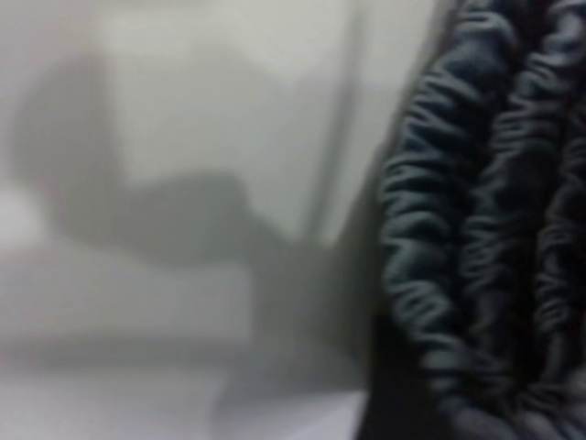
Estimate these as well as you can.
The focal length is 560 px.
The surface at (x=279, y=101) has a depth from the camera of 94 millimetres.
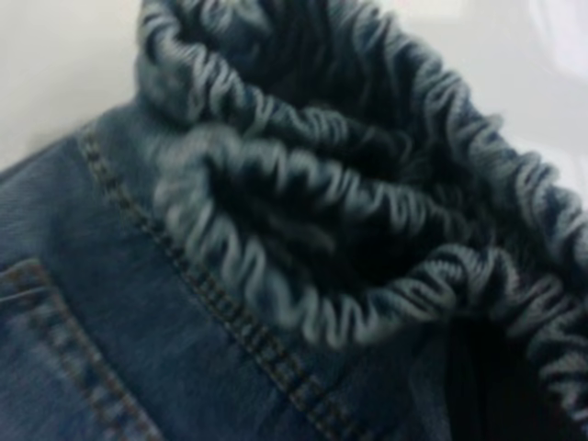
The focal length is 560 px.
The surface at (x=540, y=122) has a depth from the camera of 314 millimetres.
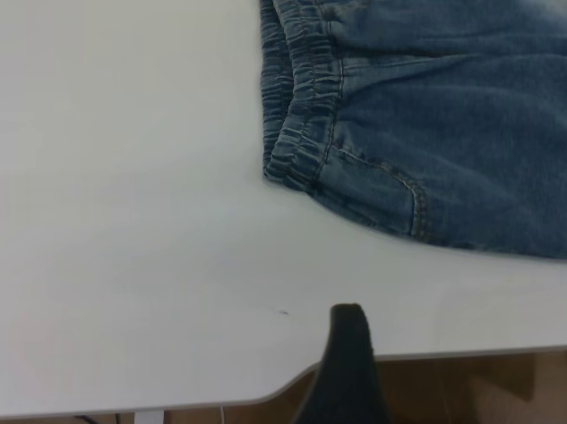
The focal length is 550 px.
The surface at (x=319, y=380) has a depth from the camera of 93 millimetres.
